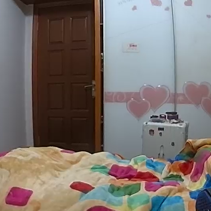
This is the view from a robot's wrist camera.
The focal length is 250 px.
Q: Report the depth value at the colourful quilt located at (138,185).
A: Looking through the camera, the colourful quilt located at (138,185) is about 0.91 m away.
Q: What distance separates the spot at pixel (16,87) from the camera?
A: The spot at pixel (16,87) lies at roughly 2.80 m from the camera.
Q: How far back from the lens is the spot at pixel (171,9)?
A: The spot at pixel (171,9) appears at a camera distance of 2.24 m.
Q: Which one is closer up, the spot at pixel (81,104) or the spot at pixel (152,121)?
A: Comparing the spot at pixel (81,104) and the spot at pixel (152,121), the smaller distance from the camera belongs to the spot at pixel (152,121).
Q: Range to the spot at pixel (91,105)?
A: The depth of the spot at pixel (91,105) is 2.95 m.
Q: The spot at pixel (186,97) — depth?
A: In camera coordinates, the spot at pixel (186,97) has a depth of 2.26 m.
